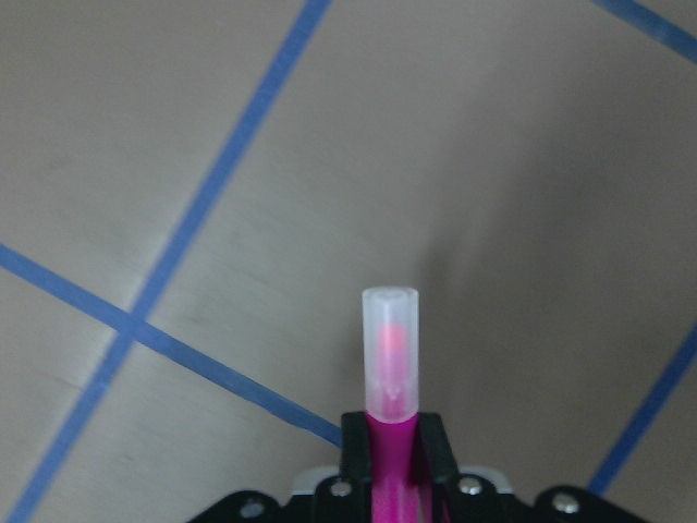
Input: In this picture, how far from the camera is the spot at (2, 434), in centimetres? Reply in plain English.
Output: The z-distance from the camera to the spot at (2, 434) is 24.1 cm.
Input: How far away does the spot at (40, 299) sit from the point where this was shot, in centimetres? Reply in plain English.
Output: The spot at (40, 299) lies at roughly 23.5 cm from the camera.
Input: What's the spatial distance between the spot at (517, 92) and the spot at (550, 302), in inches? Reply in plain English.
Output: The vector from the spot at (517, 92) to the spot at (550, 302) has a length of 3.9 in.
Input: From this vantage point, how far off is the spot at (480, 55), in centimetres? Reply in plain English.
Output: The spot at (480, 55) lies at roughly 22.8 cm from the camera.
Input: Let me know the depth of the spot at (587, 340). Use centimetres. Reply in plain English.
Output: In camera coordinates, the spot at (587, 340) has a depth of 24.2 cm.
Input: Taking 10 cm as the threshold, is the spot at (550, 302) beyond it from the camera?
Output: yes
